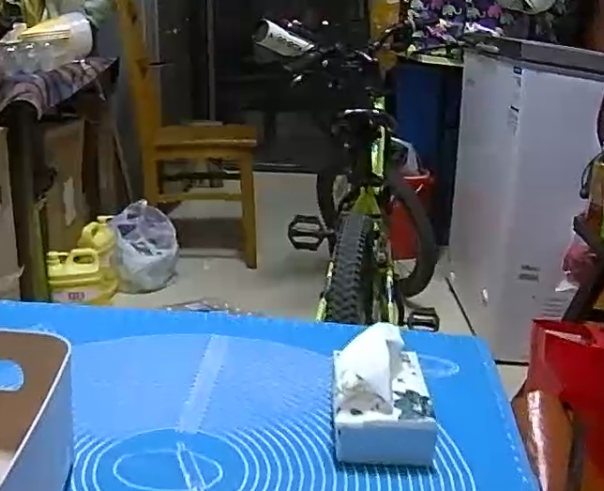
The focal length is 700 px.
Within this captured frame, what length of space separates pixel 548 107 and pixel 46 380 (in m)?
1.386

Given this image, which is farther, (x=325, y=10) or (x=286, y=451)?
(x=325, y=10)

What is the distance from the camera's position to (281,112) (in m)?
3.529

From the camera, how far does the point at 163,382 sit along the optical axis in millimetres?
751

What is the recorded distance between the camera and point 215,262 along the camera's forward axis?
2.421m

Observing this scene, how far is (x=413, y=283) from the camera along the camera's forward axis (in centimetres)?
202.4

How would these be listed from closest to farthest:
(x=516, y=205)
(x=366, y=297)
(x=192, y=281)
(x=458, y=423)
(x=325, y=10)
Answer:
1. (x=458, y=423)
2. (x=366, y=297)
3. (x=516, y=205)
4. (x=192, y=281)
5. (x=325, y=10)

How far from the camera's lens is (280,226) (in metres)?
2.810

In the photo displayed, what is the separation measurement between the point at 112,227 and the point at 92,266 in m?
0.351

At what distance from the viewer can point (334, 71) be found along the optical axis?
70.94 inches

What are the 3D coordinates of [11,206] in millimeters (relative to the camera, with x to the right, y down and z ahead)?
(-653, -106, 1506)

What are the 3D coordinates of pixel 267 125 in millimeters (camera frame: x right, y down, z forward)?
(-160, -612, 3539)

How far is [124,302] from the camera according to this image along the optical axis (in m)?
2.036

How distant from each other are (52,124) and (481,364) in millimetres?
1419

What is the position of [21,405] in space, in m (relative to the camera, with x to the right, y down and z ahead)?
(-0.259, 0.143, 0.598)

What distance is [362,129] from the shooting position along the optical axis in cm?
139.9

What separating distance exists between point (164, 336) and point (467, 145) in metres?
1.534

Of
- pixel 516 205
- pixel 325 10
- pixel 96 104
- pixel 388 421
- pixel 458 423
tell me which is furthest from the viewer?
pixel 325 10

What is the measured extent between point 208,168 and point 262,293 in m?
0.744

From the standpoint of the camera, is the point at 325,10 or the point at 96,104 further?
the point at 325,10

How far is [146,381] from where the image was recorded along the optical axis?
29.48 inches

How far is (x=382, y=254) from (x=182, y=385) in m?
0.708

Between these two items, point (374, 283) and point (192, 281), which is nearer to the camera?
point (374, 283)
